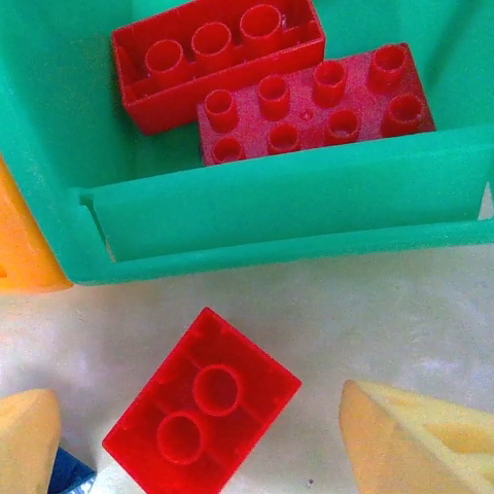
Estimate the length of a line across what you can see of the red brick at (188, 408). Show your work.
Actual size ≈ 3.2 cm
Edges: (150, 379), (248, 454)
Size in pixels = √((248 − 150)² + (454 − 379)²) = 123 px
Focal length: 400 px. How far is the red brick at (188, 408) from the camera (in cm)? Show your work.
Depth = focal length × actual size / size in pixels = 400 × 3.2 / 123 = 10.4 cm
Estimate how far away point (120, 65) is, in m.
0.130
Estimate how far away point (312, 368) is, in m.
0.121
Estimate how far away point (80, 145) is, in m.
0.107
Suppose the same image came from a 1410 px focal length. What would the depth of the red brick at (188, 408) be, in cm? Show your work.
Depth = focal length × actual size / size in pixels = 1410 × 3.2 / 123 = 36.7 cm
